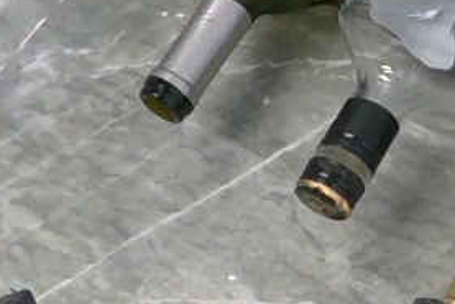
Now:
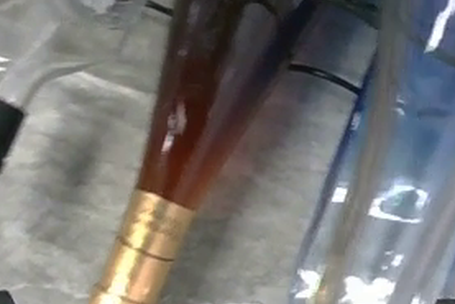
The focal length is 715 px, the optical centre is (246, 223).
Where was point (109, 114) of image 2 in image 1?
[438, 161]
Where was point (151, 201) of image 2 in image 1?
out of view
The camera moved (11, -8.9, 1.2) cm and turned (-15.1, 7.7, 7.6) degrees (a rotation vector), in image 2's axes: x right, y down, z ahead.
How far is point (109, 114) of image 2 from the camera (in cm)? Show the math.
Match in image 1: (438, 161)
Lens distortion: small
Corrected for the turn = (438, 161) rotated by (15.1, -7.7, -7.6) degrees = (324, -53)
Shift in x = 324 - 109 = 215 px
Pixels from centre = 324 - 246 = 78 px
Depth = (focal length * move right - pixels from centre * move ahead) / shift = (715 * 11 - 78 * 1.2) / 215 = (7865 - 93.6) / 215 = 7771.4 / 215 = 36.1 cm
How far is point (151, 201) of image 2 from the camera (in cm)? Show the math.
Match in image 1: out of view, so can't triangulate
Estimated depth: about 30.7 cm
